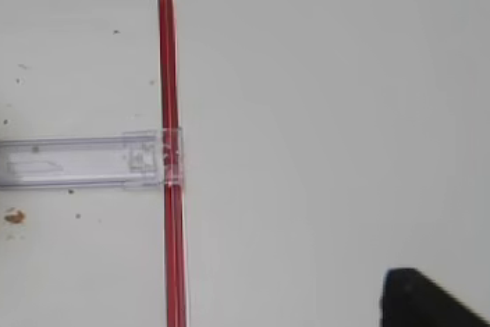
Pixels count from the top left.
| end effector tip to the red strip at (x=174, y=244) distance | 26.0 centimetres |
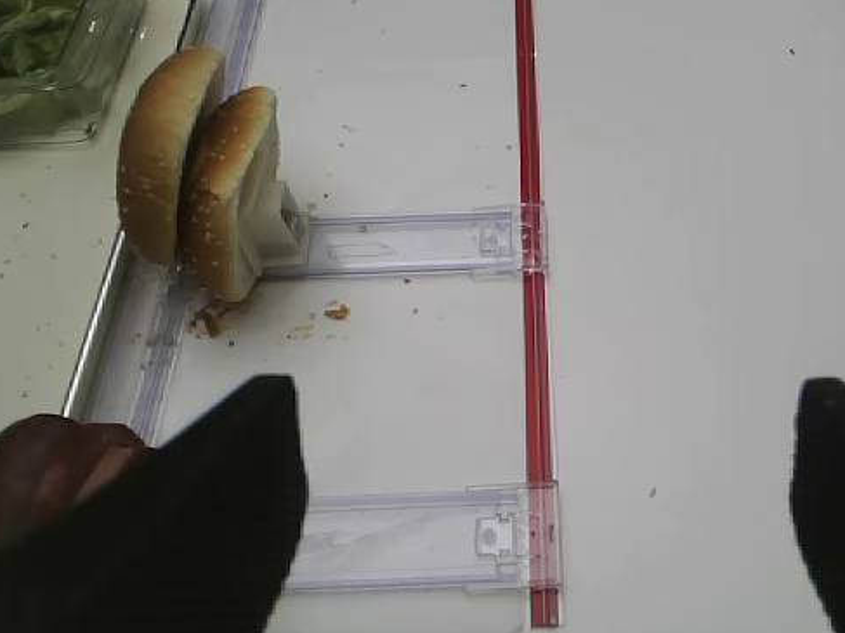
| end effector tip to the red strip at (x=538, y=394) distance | 24.8 centimetres |
